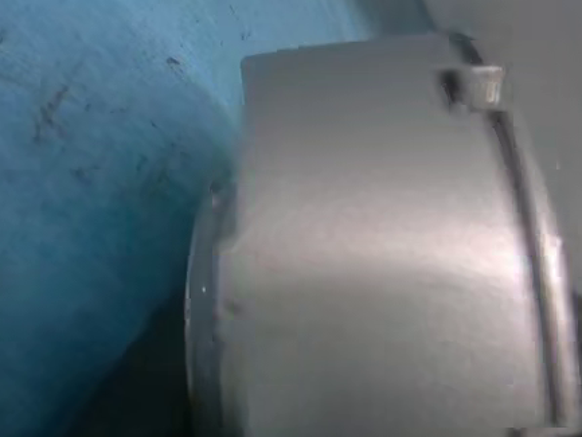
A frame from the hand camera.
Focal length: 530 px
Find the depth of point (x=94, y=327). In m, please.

Maybe 0.085 m.

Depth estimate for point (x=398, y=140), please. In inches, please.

Approximately 2.6 in.

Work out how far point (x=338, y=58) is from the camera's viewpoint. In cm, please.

7.4 cm.

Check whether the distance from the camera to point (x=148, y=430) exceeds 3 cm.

Yep.

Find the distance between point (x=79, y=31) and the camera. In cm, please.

10.7 cm, roughly.

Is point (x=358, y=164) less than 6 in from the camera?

Yep.

